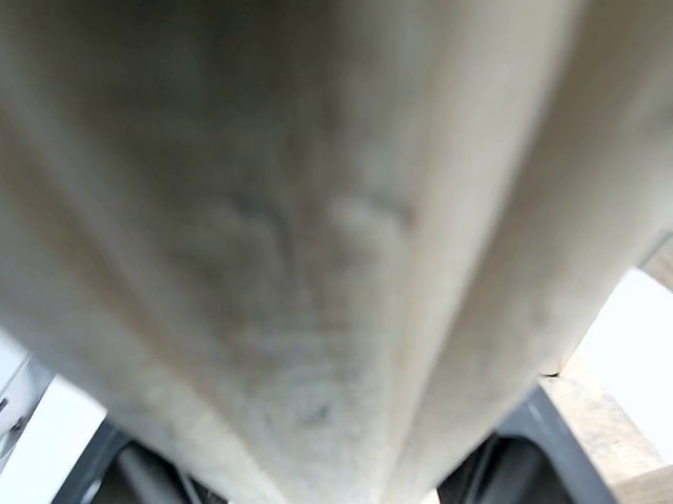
viewer distance to the point at (334, 342) (mm): 45
the point at (312, 305) depth (from camera) (mm): 44
the point at (445, 376) depth value (mm): 47
the point at (365, 58) camera depth (mm): 36
the point at (382, 155) z-depth (mm): 39
viewer distance to the point at (15, 324) (mm): 45
the point at (185, 161) distance from the point at (15, 324) (mm): 35
Euclidean distance the point at (445, 376) to the point at (312, 305) (mm): 22
